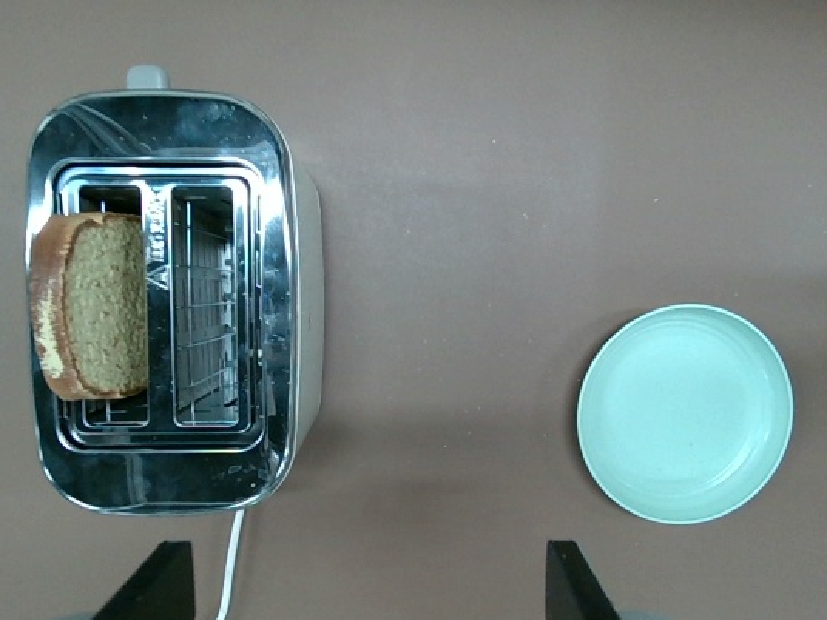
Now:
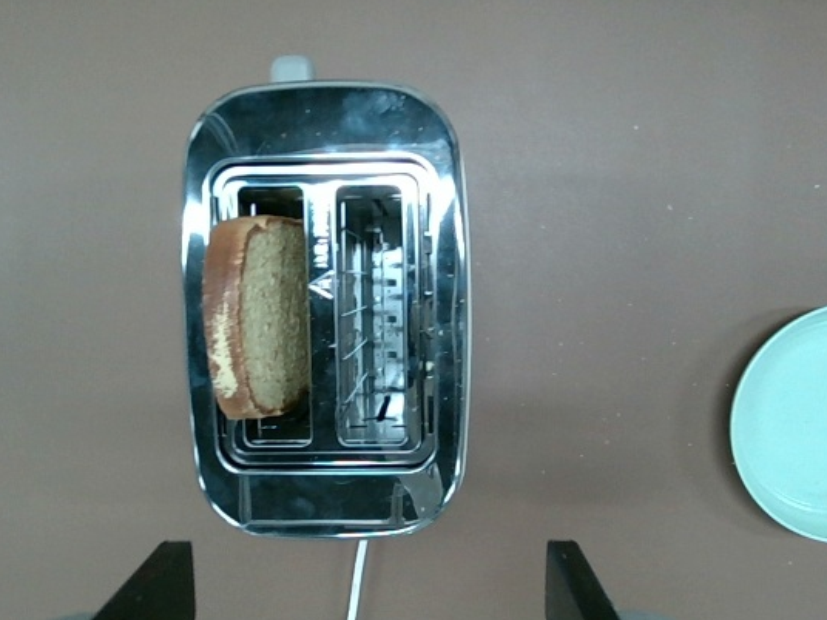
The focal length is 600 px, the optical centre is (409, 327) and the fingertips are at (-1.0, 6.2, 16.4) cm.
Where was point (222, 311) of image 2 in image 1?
[47, 297]
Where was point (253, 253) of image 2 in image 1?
[84, 246]
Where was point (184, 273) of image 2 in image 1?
[27, 265]
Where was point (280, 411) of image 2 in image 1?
[119, 394]
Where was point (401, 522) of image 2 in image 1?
[234, 497]
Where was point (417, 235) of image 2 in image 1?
[247, 233]
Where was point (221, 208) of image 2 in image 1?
[64, 205]
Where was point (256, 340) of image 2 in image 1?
[88, 326]
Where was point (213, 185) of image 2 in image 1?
[56, 183]
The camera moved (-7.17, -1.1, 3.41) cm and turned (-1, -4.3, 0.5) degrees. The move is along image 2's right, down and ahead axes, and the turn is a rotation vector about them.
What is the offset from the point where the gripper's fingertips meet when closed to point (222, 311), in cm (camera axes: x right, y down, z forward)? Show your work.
Match in image 1: (47, 297)
Lens distortion: small
Corrected for the turn = (47, 297) rotated by (1, 4.3, -0.5) degrees = (105, 291)
Disparity in x = 105 − 222 = -117 px
Pixels from centre = 105 − 409 = -304 px
Depth = (focal length × move right − pixels from centre × move ahead) / disparity = (600 × (-7.17) − (-304) × 3.41) / (-117) = (-4302 − (-1036.64)) / (-117) = -3265.36 / (-117) = 27.9 cm
Right of the camera = (x − centre x) × depth / focal length = (222 − 409) × 27.9 / 600 = -8.7 cm
Down from the camera = (y − centre y) × depth / focal length = (311 − 327) × 27.9 / 600 = -0.7 cm
From the fingertips = (right, down, depth) − fingertips = (-8.7, -0.7, 27.9) − (-1.0, 6.2, 16.4) = (-7.7, -6.9, 11.5) cm
Between the fingers? no
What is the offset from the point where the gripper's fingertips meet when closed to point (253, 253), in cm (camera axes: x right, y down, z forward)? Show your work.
Match in image 1: (84, 246)
Lens distortion: small
Corrected for the turn = (84, 246) rotated by (1, 4.3, -0.5) degrees = (139, 241)
Disparity in x = 139 − 253 = -114 px
Pixels from centre = 139 − 409 = -270 px
Depth = (focal length × move right − pixels from centre × move ahead) / disparity = (600 × (-7.17) − (-270) × 3.41) / (-114) = (-4302 − (-920.7)) / (-114) = -3381.3 / (-114) = 29.7 cm
Right of the camera = (x − centre x) × depth / focal length = (253 − 409) × 29.7 / 600 = -7.7 cm
Down from the camera = (y − centre y) × depth / focal length = (253 − 327) × 29.7 / 600 = -3.7 cm
From the fingertips = (right, down, depth) − fingertips = (-7.7, -3.7, 29.7) − (-1.0, 6.2, 16.4) = (-6.7, -9.9, 13.3) cm
Between the fingers? no
